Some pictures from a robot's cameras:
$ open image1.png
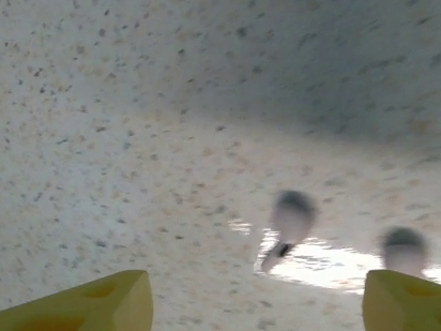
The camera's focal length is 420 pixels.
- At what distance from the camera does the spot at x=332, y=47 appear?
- 15.1 cm
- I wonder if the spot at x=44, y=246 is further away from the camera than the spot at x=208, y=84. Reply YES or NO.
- YES
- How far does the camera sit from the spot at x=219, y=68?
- 17.0 cm
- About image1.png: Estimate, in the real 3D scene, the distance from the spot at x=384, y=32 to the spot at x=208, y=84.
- 7.1 cm
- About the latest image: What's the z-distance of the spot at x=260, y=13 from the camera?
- 15.9 cm
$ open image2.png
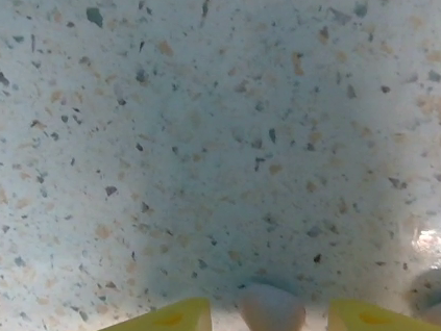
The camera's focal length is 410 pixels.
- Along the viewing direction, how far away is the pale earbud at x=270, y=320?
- 9.1 cm
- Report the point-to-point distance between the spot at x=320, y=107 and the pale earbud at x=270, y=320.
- 4.9 cm
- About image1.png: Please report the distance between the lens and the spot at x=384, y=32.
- 14.3 cm
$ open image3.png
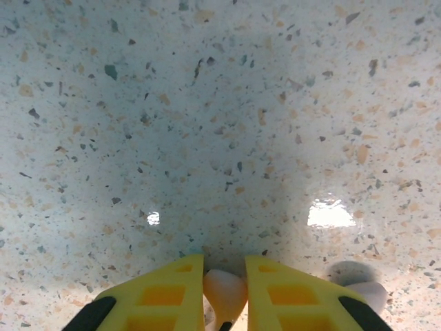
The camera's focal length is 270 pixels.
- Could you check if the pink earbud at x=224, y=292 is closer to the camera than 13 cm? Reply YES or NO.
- YES
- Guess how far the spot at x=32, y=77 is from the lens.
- 7.7 cm
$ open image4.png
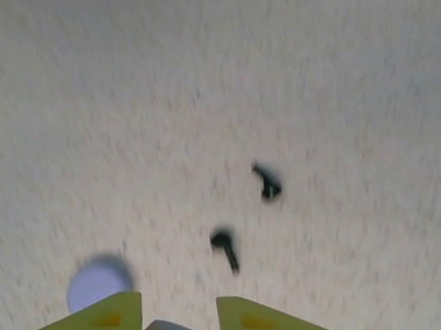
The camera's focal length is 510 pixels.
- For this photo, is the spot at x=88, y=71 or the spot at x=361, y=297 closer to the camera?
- the spot at x=361, y=297
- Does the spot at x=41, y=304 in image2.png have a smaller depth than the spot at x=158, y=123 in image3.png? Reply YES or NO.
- NO
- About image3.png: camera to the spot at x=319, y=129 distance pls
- 7.8 cm
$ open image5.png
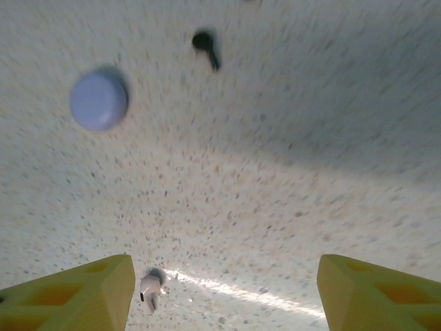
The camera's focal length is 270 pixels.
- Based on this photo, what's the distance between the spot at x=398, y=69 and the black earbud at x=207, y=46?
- 13.1 cm
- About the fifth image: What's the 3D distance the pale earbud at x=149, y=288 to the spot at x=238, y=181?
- 11.0 cm
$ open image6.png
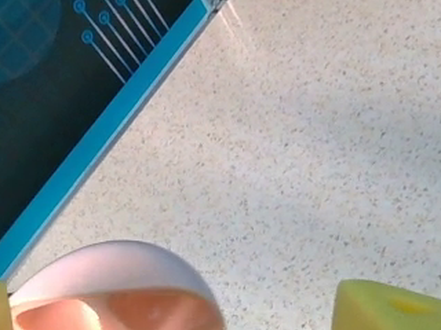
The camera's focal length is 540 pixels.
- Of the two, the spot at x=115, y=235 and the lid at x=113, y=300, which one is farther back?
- the spot at x=115, y=235
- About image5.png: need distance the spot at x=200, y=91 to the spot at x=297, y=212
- 11.6 cm
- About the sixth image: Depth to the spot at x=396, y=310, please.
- 8.2 cm
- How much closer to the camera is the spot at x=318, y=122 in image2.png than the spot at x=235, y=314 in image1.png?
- 10.3 cm
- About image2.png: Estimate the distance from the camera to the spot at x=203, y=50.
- 8.8 cm
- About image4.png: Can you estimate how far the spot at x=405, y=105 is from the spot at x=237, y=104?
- 12.9 cm
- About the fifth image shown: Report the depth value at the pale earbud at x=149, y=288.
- 21.2 cm
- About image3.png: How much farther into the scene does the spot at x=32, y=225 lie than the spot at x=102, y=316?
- 3.6 cm
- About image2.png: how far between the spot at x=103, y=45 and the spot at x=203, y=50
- 2.2 cm
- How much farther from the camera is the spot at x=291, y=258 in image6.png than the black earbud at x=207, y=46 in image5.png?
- 29.4 cm
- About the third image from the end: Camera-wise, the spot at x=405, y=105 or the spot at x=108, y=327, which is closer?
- the spot at x=108, y=327
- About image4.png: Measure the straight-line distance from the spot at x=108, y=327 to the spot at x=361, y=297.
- 30.1 cm
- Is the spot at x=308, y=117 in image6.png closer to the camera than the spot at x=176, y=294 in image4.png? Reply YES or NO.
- NO
